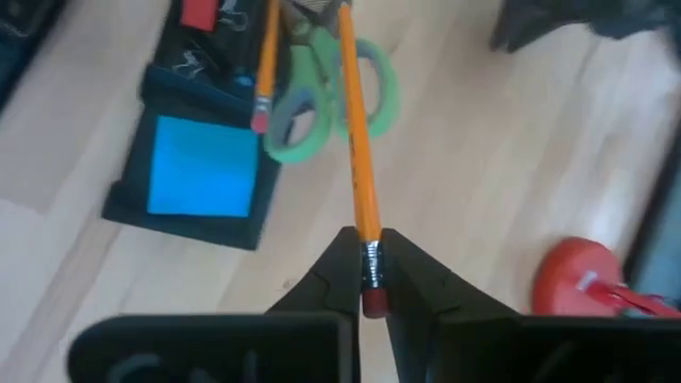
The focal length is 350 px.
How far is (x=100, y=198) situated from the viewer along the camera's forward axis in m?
0.259

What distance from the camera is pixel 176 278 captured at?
0.930ft

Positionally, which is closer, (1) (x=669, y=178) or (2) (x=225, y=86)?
(2) (x=225, y=86)

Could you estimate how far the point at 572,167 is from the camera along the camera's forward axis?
0.450 m

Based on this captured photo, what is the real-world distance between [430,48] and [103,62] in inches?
11.44

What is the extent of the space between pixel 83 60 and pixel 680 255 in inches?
31.81

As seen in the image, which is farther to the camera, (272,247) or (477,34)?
(477,34)

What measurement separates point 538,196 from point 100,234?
18.24 inches

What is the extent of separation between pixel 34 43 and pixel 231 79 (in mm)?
131

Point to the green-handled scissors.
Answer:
(331, 101)

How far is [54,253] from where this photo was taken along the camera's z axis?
0.827ft

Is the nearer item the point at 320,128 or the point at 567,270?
the point at 320,128

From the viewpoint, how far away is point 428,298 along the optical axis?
6.4 centimetres

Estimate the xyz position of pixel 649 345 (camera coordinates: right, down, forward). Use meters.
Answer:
(0.032, 0.016, 0.035)

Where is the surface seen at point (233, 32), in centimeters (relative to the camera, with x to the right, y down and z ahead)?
(-8.0, -12.2, 26.1)

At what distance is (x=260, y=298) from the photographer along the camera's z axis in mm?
305

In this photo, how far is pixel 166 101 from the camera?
0.262 meters

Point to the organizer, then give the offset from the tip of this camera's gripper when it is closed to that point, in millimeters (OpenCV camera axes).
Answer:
(192,127), offset (-126, -70, 162)

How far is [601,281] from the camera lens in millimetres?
444
